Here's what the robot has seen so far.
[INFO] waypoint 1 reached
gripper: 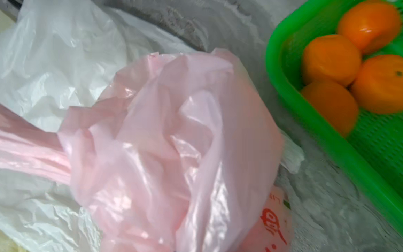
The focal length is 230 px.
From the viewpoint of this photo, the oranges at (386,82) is 31 centimeters away.
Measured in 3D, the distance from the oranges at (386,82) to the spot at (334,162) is 12 centimeters.
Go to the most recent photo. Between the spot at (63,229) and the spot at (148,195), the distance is 25 centimeters.
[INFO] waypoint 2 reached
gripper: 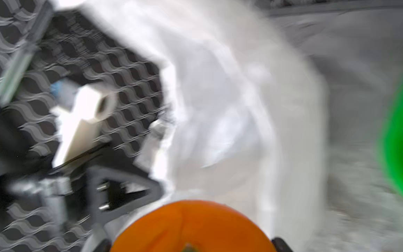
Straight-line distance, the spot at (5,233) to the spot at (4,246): 3 centimeters.
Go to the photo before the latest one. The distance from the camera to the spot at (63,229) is 28 centimeters.
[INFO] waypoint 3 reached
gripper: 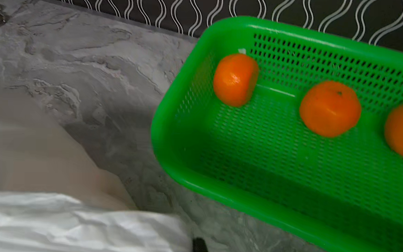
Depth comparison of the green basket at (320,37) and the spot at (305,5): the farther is the spot at (305,5).
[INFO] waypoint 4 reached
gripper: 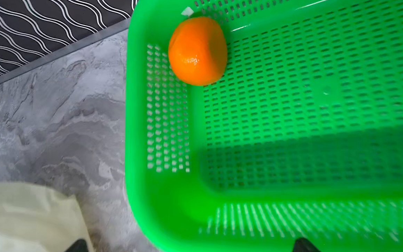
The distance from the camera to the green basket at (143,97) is 24 centimeters.
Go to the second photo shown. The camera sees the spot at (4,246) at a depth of 62 centimeters.
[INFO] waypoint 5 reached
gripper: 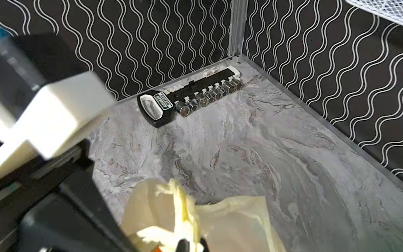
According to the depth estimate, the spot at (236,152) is 56 centimeters from the camera.
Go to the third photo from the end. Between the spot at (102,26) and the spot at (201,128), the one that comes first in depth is the spot at (201,128).
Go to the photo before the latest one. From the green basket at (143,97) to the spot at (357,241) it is 21 centimeters.
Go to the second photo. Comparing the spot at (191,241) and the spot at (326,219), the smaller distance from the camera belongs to the spot at (191,241).
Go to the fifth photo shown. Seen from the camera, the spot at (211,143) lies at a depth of 58 centimeters.
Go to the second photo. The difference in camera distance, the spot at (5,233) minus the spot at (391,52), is 22 centimeters.
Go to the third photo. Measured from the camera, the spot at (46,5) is 53 centimeters away.
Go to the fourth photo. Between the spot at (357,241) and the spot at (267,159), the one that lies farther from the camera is the spot at (267,159).
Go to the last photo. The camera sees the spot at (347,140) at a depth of 60 centimeters.
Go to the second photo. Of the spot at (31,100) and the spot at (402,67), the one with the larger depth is the spot at (31,100).
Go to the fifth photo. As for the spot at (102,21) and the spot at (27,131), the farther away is the spot at (102,21).
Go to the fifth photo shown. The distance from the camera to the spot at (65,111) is 9 centimeters.
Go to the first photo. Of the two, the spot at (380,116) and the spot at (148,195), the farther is the spot at (380,116).
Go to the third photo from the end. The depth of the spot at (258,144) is 35 centimeters.
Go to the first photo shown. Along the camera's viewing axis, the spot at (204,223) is 8 centimeters out.
